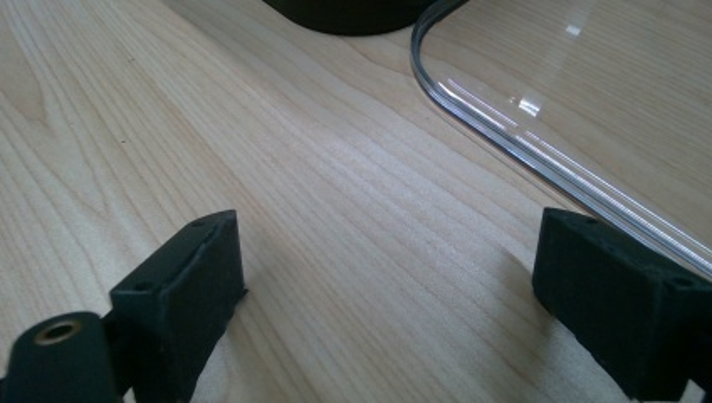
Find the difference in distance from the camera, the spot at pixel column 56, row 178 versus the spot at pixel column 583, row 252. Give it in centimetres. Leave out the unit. 4.7
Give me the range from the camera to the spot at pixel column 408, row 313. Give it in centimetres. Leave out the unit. 9.7
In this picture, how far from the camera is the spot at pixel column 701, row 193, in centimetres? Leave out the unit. 11.4
